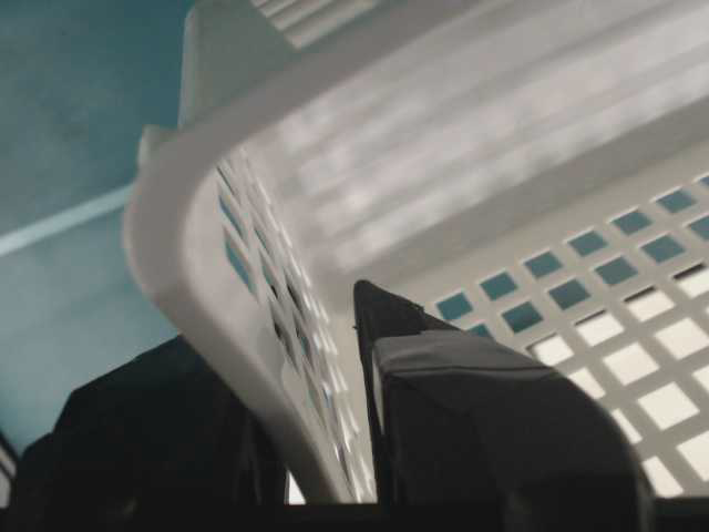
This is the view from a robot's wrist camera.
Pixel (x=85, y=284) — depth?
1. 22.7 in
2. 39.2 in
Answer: 1.
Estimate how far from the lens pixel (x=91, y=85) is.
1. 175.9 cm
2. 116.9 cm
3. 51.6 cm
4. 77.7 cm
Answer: 3.
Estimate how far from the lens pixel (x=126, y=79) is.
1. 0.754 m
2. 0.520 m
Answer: 2.
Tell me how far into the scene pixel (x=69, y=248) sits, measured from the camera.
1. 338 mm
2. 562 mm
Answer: 2.
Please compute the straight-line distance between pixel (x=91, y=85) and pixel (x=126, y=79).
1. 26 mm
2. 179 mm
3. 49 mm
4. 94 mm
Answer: 1.
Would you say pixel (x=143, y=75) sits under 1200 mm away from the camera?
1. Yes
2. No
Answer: 1.
